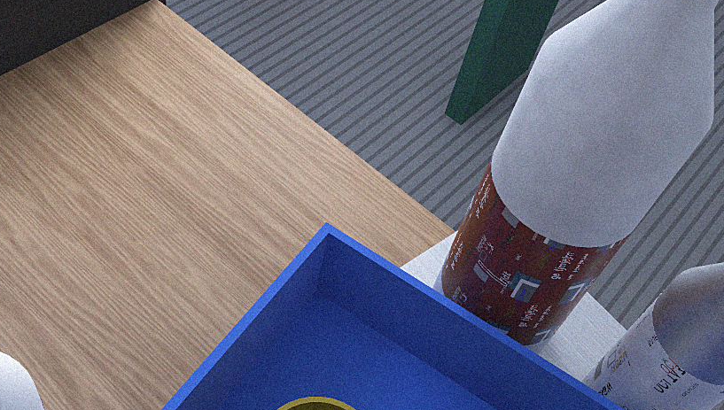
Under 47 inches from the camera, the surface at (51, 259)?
yes
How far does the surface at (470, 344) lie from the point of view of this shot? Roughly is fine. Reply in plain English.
The z-distance from the camera to the surface at (470, 344) is 19 inches.
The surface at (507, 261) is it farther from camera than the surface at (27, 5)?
no
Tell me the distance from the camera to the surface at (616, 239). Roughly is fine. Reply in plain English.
The surface at (616, 239) has a depth from the camera of 16 inches.
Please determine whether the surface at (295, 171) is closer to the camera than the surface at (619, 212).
no
